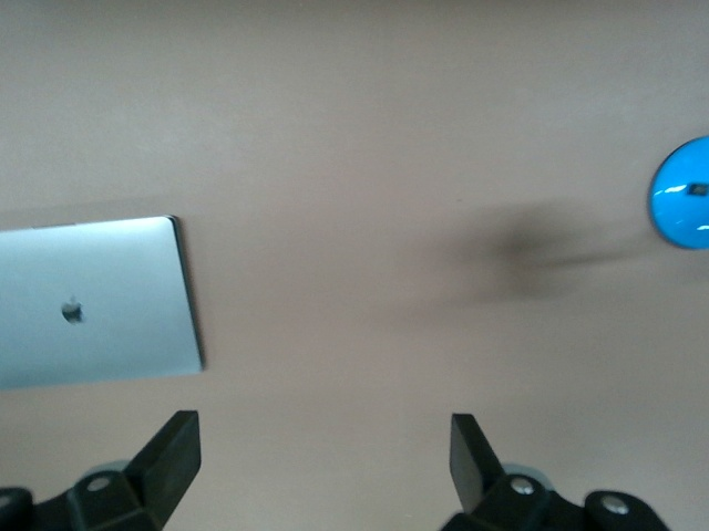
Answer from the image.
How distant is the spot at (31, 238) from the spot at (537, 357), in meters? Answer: The distance from the spot at (537, 357) to the spot at (31, 238) is 0.675 meters.
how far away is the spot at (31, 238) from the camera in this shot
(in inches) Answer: The depth of the spot at (31, 238) is 20.9 inches.
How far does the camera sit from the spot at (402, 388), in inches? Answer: The camera sees the spot at (402, 388) at a depth of 23.1 inches.
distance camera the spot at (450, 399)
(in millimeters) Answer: The spot at (450, 399) has a depth from the camera of 592 millimeters.
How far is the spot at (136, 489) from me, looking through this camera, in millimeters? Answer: In this image, the depth of the spot at (136, 489) is roughly 112 millimeters.
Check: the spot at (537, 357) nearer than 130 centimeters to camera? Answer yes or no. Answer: Yes
